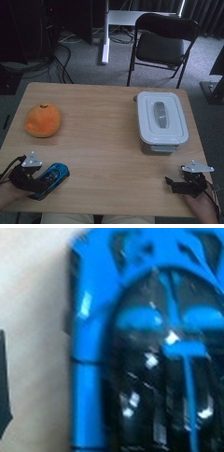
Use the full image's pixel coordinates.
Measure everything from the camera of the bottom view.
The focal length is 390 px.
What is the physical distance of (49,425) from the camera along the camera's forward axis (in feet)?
0.440

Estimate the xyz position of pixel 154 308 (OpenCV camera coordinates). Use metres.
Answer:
(0.013, -0.009, 0.117)

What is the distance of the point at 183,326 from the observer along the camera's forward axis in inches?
4.49

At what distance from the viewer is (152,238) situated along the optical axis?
130mm

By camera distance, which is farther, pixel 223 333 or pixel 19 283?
pixel 19 283

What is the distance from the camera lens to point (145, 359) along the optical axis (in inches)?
4.33

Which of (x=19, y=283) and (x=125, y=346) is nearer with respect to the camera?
(x=125, y=346)

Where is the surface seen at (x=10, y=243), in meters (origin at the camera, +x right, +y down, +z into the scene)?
(-0.040, -0.038, 0.155)

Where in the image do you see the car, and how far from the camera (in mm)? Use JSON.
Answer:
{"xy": [170, 389], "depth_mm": 107}

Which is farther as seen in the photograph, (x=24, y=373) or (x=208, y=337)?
(x=24, y=373)

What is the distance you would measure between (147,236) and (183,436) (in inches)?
2.61

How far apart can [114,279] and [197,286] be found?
26 millimetres

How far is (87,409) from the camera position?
4.41 inches

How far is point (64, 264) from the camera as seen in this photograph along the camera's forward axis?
6.01 inches

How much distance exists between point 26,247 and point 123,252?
0.047 metres

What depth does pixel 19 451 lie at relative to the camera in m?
0.131

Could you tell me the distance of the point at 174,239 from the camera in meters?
0.129
